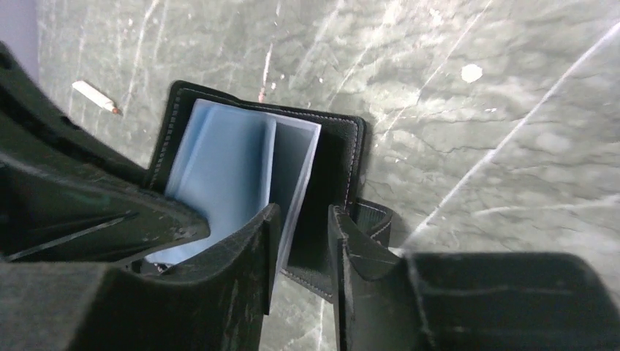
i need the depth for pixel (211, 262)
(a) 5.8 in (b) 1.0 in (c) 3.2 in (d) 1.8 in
c
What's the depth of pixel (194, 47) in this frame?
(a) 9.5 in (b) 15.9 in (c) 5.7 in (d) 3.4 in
a
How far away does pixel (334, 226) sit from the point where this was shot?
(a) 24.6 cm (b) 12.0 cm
b
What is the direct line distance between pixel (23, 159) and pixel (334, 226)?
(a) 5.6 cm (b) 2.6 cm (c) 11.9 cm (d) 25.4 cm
c
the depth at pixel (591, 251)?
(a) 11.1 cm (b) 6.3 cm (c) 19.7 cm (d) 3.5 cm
a
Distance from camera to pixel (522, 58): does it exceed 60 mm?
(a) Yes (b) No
a
